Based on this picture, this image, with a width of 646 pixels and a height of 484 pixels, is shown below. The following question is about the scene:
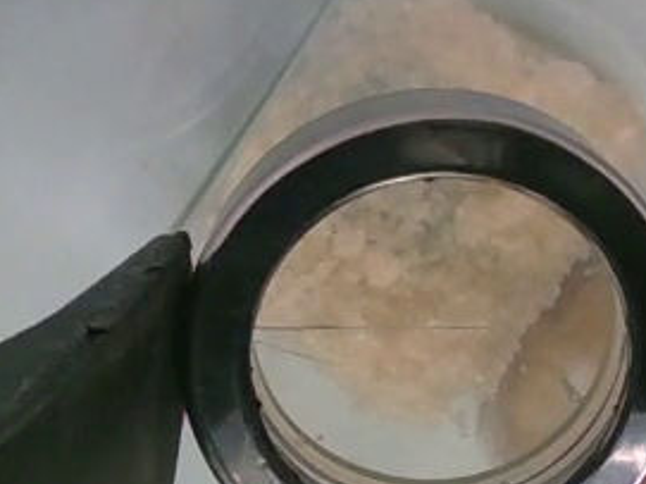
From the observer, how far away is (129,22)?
0.228 m

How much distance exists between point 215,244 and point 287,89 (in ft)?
0.332

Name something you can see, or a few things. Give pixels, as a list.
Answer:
- jar (444,67)

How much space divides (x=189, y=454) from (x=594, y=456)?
133 millimetres

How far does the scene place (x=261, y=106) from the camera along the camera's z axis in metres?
0.233

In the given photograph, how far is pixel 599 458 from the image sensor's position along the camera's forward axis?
0.468 feet

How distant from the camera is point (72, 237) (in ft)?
0.791

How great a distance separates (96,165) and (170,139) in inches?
0.68

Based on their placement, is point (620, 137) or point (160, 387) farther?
point (620, 137)

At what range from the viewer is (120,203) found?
0.239m

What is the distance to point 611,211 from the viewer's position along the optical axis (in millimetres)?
131

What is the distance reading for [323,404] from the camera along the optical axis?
0.785ft

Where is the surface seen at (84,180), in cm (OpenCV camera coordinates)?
(-5.2, -1.4, 23.7)

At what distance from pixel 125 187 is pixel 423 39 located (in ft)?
0.245

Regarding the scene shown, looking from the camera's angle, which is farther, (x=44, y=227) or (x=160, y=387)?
(x=44, y=227)

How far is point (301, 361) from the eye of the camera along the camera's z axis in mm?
230

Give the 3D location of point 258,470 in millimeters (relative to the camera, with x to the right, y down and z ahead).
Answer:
(-8, 30, 142)
